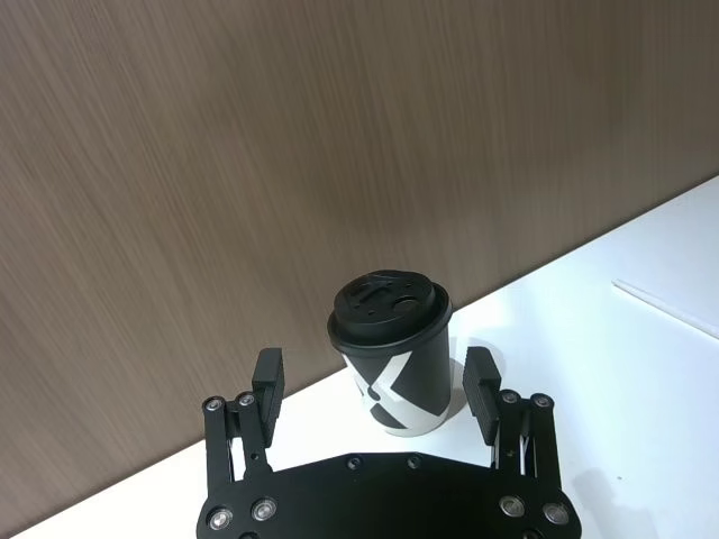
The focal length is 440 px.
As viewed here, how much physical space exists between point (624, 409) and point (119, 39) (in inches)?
16.63

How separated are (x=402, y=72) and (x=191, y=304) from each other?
0.26 metres

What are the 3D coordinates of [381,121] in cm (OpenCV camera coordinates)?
(2.0, -12.8, 37.7)

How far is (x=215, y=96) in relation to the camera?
12.53 inches

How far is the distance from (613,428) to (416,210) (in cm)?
23.6

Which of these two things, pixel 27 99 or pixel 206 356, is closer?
pixel 27 99

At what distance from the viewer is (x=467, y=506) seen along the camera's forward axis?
112mm

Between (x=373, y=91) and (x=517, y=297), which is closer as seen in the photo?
(x=373, y=91)

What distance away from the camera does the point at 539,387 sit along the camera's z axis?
0.34m

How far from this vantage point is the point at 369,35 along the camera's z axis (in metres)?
0.35

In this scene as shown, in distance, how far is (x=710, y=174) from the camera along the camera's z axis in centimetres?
59.3

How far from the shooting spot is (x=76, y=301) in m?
0.32

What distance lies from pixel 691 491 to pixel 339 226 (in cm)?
29.8

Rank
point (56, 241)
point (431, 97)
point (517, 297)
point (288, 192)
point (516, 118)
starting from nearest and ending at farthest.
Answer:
point (56, 241) → point (288, 192) → point (431, 97) → point (516, 118) → point (517, 297)

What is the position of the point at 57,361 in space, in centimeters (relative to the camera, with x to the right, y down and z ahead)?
(-22.4, 6.7, 32.7)

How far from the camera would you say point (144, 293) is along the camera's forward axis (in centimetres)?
33.8

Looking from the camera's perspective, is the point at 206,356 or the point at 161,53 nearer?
the point at 161,53

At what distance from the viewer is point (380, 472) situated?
123 mm

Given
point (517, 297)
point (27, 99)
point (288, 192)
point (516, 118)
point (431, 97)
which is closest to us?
point (27, 99)

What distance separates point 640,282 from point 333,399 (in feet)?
1.05

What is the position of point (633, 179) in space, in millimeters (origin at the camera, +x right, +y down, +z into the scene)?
(333, -112, 532)

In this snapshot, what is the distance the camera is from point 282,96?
1.107 ft

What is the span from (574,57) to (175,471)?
538 millimetres
